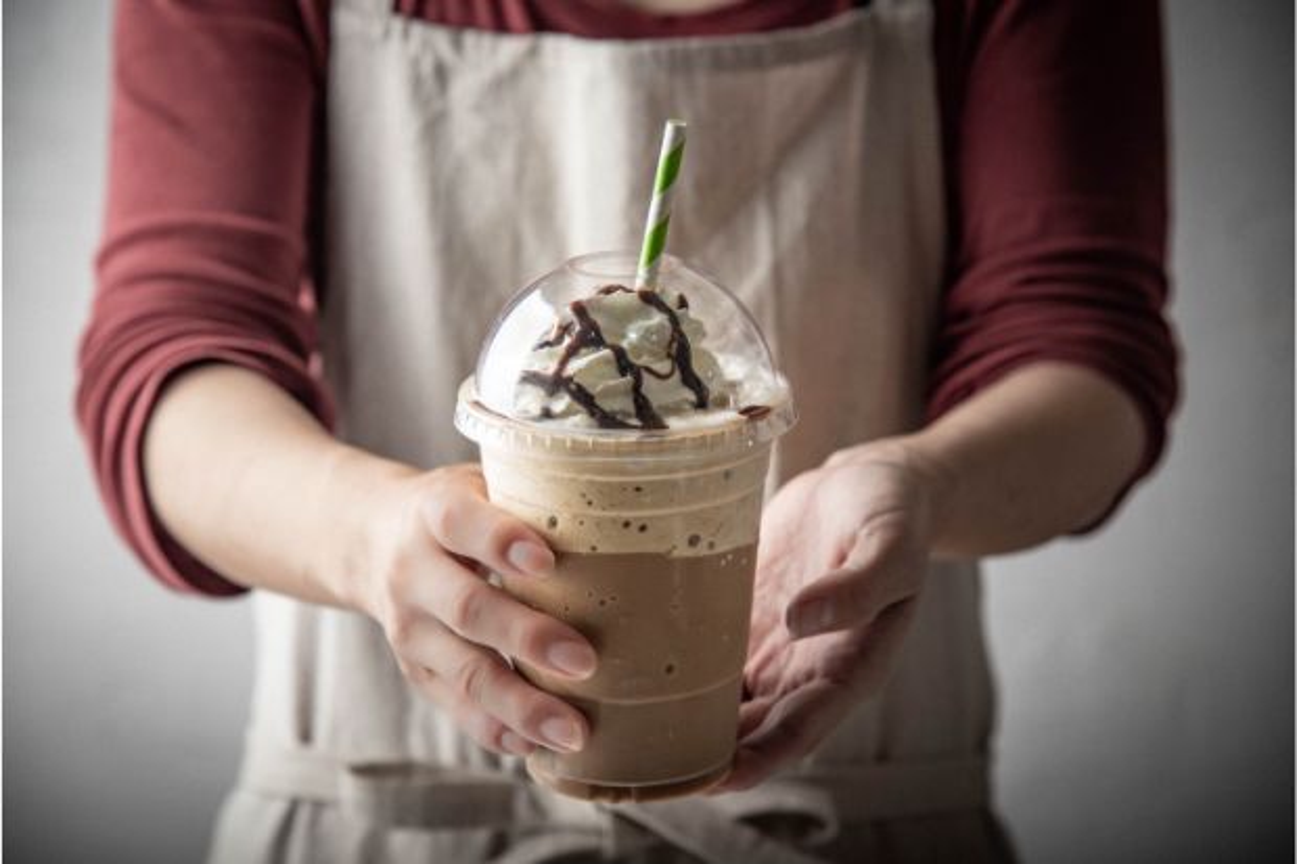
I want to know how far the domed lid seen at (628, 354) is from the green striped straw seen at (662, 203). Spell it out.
four centimetres
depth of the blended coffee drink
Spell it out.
sixty-eight centimetres
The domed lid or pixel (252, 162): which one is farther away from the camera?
pixel (252, 162)
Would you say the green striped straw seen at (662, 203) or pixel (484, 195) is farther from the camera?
pixel (484, 195)
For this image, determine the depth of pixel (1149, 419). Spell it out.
eighty-eight centimetres
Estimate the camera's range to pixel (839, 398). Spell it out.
ninety centimetres
